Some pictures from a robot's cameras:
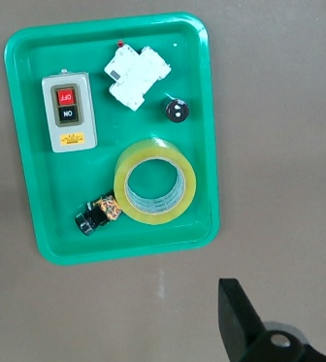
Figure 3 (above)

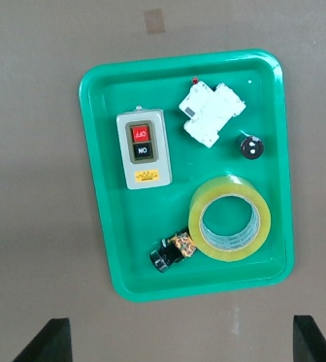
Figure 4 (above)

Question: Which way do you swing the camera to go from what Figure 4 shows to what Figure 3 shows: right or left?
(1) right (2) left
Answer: 1

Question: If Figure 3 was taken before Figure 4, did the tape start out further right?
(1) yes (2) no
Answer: 2

